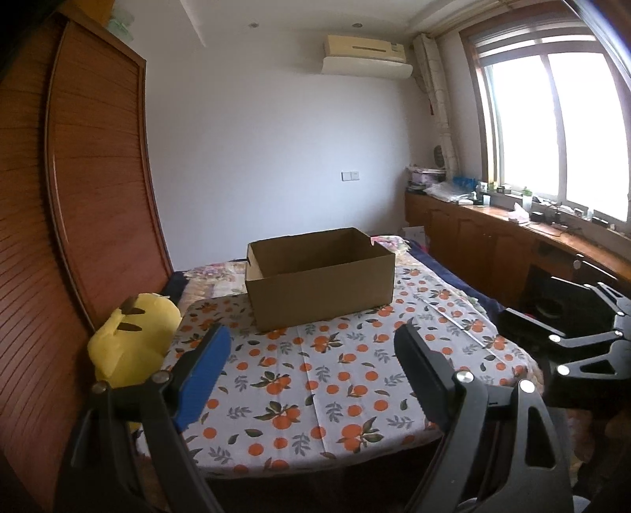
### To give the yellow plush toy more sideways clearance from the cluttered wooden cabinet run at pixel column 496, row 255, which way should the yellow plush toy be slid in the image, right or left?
left

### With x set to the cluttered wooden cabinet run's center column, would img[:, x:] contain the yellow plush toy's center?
no

